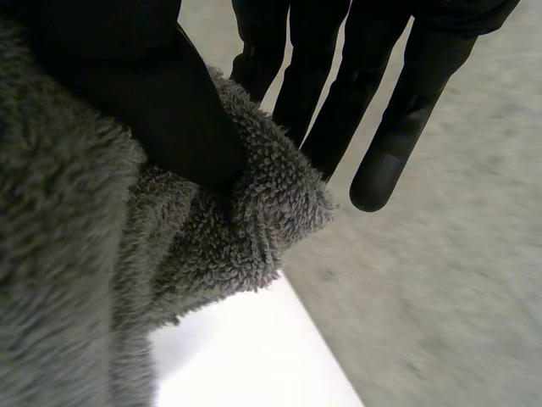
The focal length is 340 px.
Input: What is the distance between the camera and pixel (359, 298) (centimeters)? Roughly is fine. Write numbers in words.
Output: Fifty-nine centimetres
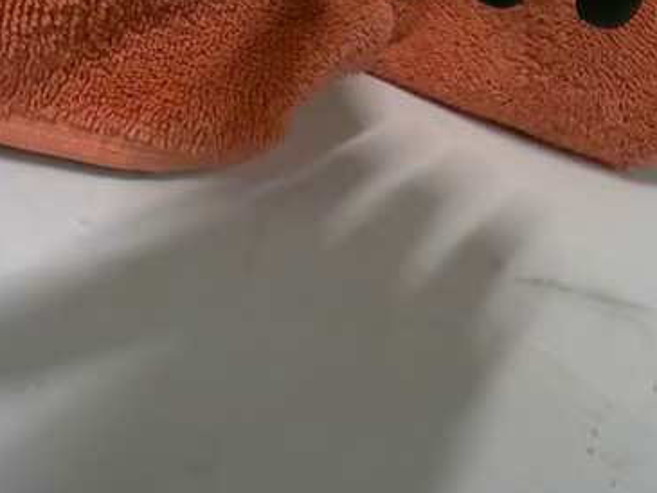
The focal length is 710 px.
Input: What is the distance between the camera and pixel (283, 240) (centimeters)? Roughly is fine. Write numbers in words.
Output: Eighteen centimetres
